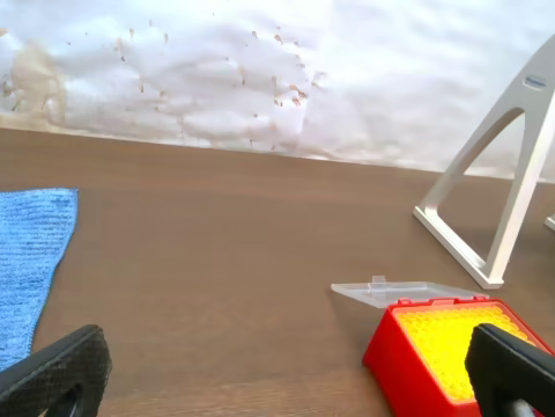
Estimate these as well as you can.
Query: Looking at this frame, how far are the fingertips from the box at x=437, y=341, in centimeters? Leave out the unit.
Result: 21.9
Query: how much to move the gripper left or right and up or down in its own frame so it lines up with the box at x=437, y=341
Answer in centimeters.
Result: right by 10.7, down by 13.3
